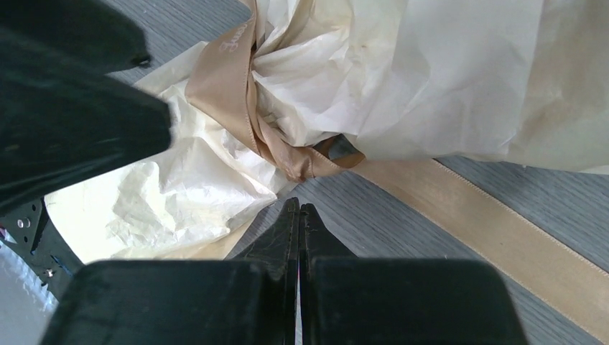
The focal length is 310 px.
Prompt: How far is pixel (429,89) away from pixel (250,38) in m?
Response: 0.078 m

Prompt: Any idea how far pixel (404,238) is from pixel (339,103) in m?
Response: 0.096 m

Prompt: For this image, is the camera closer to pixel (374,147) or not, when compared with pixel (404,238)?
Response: yes

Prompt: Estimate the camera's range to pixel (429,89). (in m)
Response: 0.075 m

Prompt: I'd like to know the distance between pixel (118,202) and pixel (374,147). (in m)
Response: 0.131 m

